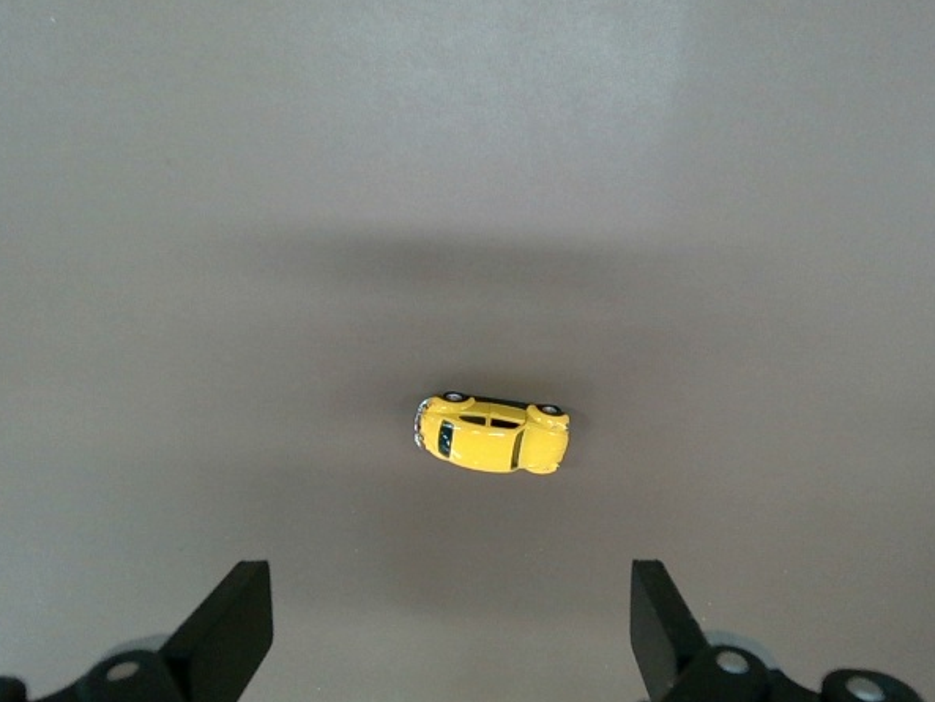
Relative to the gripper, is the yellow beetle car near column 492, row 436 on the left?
No.
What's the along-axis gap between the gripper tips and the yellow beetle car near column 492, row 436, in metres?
0.247 m.
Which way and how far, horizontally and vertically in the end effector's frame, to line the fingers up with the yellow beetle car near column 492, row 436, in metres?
0.010 m to the right; 0.023 m down.
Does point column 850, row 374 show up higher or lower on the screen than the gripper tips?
Higher.
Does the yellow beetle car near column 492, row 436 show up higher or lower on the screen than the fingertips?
Higher.
